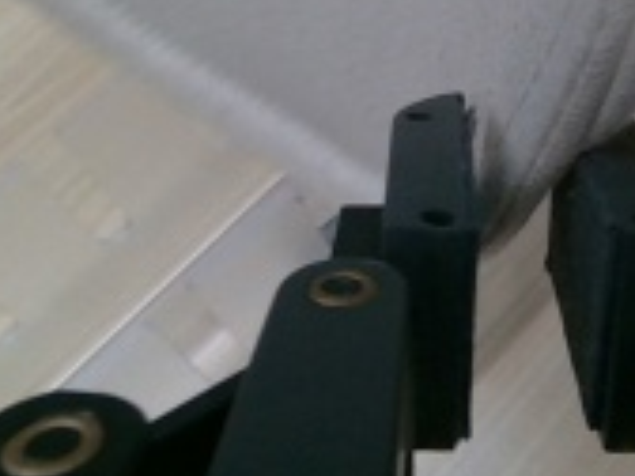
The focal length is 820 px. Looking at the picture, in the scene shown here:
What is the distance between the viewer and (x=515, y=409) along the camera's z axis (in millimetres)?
202

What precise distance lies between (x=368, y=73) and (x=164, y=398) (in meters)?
0.08

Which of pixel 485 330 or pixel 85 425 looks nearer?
pixel 85 425

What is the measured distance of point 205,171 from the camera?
0.24 metres

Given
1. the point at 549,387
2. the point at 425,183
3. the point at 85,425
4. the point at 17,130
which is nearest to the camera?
the point at 85,425

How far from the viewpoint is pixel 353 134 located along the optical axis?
0.17 metres

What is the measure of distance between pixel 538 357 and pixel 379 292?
0.462ft

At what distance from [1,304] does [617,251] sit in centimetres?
18.4

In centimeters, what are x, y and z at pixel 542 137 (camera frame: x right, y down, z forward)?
(2.8, -1.3, 10.0)

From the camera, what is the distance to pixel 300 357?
6.9 centimetres

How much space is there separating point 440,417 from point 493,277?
5.41 inches

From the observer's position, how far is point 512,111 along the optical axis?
110 millimetres

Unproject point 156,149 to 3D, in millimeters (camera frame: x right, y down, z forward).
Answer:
(-42, -24, 228)

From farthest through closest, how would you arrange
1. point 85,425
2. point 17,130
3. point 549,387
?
1. point 17,130
2. point 549,387
3. point 85,425

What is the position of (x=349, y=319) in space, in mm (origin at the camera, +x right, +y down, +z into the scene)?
(3, 7, 74)

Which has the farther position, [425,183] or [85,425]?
[425,183]

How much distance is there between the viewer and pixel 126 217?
23.5 cm

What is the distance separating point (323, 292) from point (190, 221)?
0.18 meters

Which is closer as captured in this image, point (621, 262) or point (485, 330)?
point (621, 262)

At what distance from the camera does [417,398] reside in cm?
8.7

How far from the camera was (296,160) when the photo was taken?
0.18m

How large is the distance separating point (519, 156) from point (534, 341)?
0.11m

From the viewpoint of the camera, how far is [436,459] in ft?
0.67
